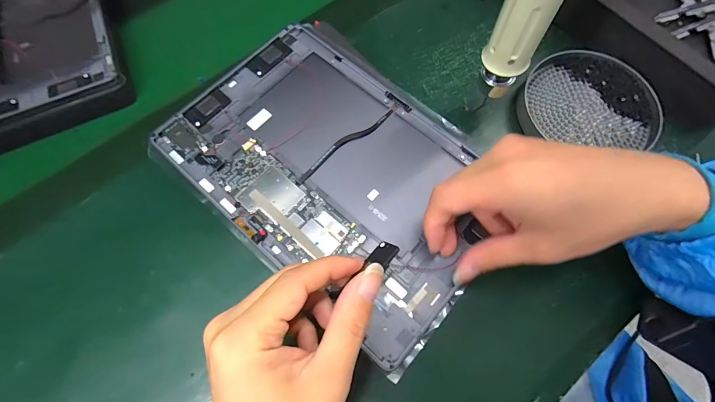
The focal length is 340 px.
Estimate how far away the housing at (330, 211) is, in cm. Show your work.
Opposite edges: (207, 89), (448, 303)
Real size ≈ 25.4 cm
Size in the image = √((448 - 207)² + (303 - 89)²) = 322 px
Depth = focal length · real size / size in the image = 340 · 25.4 / 322 = 26.8 cm
